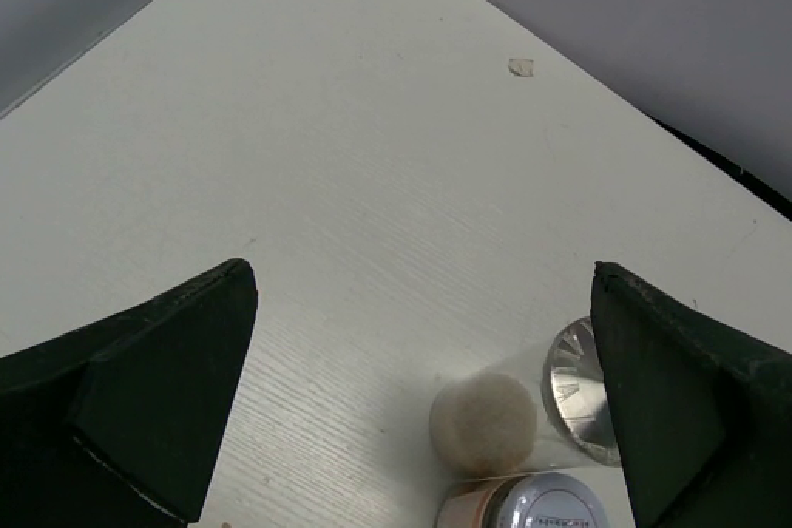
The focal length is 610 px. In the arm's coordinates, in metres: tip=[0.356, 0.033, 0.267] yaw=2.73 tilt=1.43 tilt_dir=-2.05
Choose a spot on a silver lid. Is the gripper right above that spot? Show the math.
Silver lid: at (575, 400)
Spot straight below the gripper: (248, 438)
Error right in the image ~ 0.117 m
Error up in the image ~ 0.001 m
Image right, in the arm's axes = (cos(yaw), sin(yaw)) = (cos(2.73), sin(2.73)) = (-0.916, 0.400)
Image up, in the arm's axes = (-sin(yaw), cos(yaw)) = (-0.400, -0.916)
Move = error right * image right + error up * image up = 0.117 * (-0.916, 0.400) + 0.001 * (-0.400, -0.916) = (-0.108, 0.046) m
New position = tip + move = (0.356, 0.033) + (-0.108, 0.046) = (0.248, 0.079) m
Length of the move = sqrt((-0.108)**2 + 0.046**2) = 0.117 m
Lined up (within 0.02 m)? 0.117 >= 0.02, so no
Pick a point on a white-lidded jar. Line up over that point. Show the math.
White-lidded jar: at (541, 521)
Spot straight below the gripper: (248, 438)
Error right in the image ~ 0.133 m
Error up in the image ~ -0.045 m
Image right, in the arm's axes = (cos(yaw), sin(yaw)) = (cos(2.73), sin(2.73)) = (-0.916, 0.400)
Image up, in the arm's axes = (-sin(yaw), cos(yaw)) = (-0.400, -0.916)
Move = error right * image right + error up * image up = 0.133 * (-0.916, 0.400) + (-0.045) * (-0.400, -0.916) = (-0.104, 0.094) m
New position = tip + move = (0.356, 0.033) + (-0.104, 0.094) = (0.252, 0.127) m
Length of the move = sqrt((-0.104)**2 + 0.094**2) = 0.140 m
Lined up to begin with (within 0.02 m)? 0.140 >= 0.02, so no
